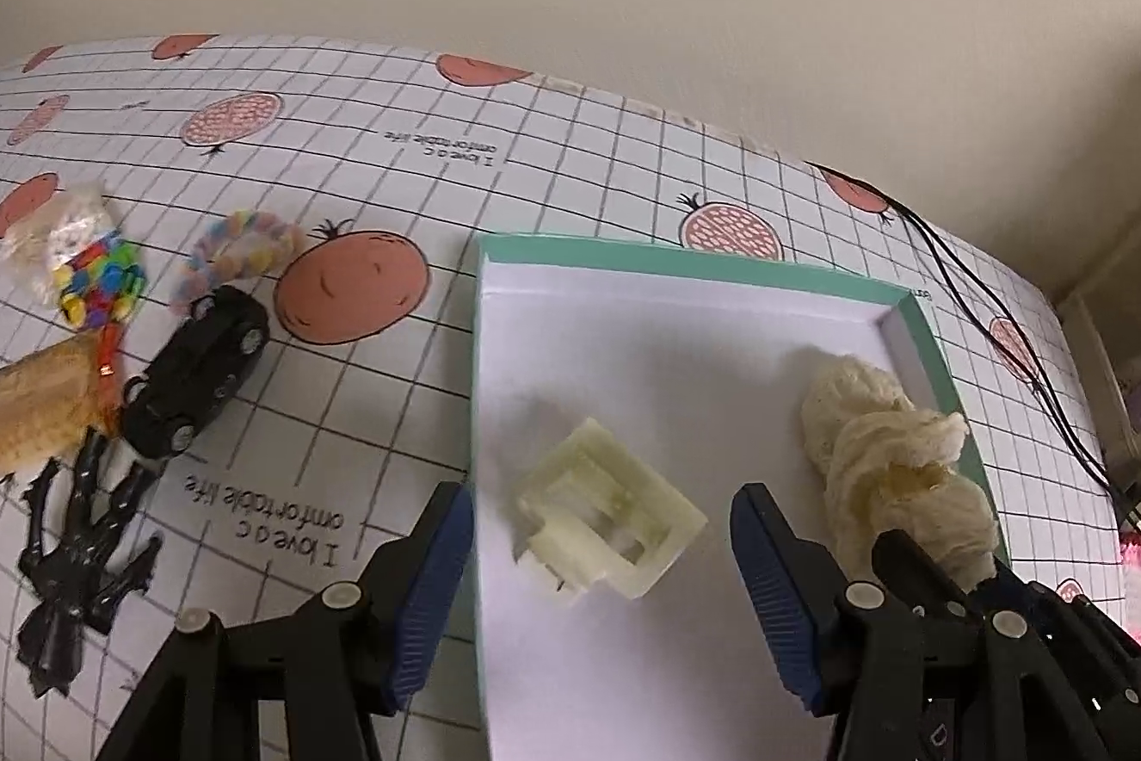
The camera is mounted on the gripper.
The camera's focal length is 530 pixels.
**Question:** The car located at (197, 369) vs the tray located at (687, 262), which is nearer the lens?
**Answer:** car

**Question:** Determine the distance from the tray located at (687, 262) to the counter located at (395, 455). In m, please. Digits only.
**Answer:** 0.147

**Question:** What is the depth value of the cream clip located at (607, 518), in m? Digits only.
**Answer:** 0.159

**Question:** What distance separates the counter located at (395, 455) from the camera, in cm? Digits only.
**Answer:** 18.0

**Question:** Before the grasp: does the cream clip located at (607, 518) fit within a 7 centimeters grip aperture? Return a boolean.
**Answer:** True

